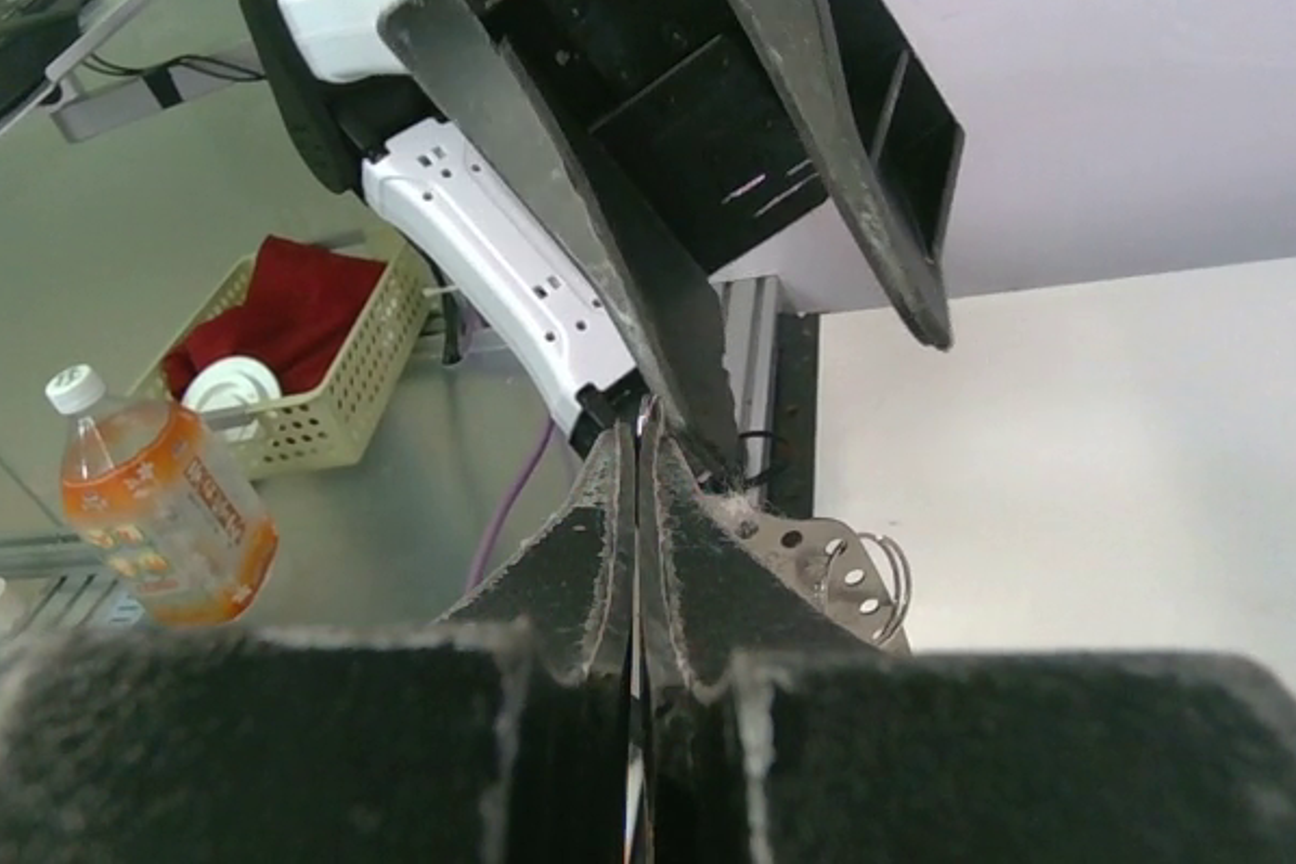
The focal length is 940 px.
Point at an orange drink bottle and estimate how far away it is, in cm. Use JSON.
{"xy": [163, 503], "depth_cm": 59.5}
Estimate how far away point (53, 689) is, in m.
0.032
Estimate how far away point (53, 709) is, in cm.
3.1
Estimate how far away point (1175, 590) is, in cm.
49.3
